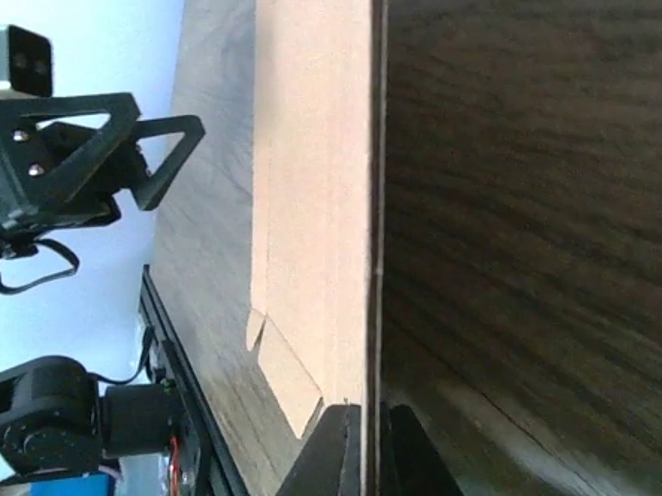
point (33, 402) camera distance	46.9 cm
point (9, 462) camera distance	47.4 cm
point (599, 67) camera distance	15.8 cm
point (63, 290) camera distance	78.3 cm
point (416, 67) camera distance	24.0 cm
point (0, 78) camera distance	35.9 cm
